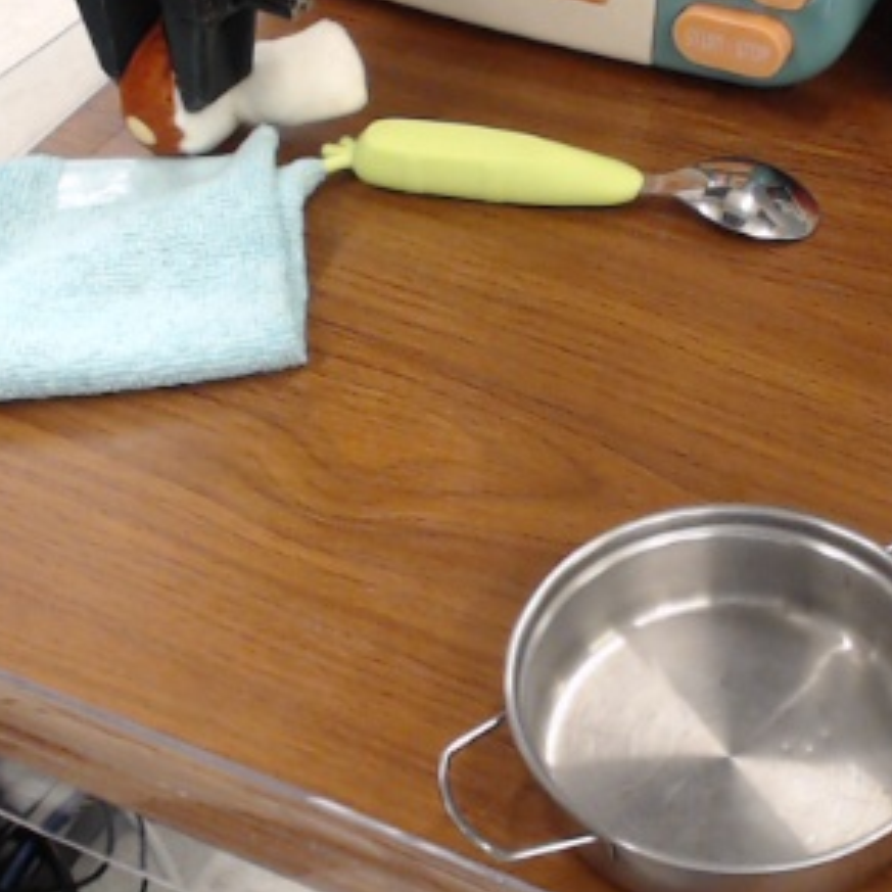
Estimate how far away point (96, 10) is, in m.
0.549
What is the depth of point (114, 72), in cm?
56.4
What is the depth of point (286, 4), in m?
0.523
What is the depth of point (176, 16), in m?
0.533
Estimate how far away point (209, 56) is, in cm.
54.0
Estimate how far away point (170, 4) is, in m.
0.532
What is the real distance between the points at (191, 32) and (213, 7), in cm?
1.0
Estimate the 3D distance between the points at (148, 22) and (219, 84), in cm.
3.3
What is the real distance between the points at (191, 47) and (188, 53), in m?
0.003
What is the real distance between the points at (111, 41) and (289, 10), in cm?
6.8
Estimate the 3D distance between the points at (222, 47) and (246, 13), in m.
0.013
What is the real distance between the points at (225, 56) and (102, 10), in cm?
3.7
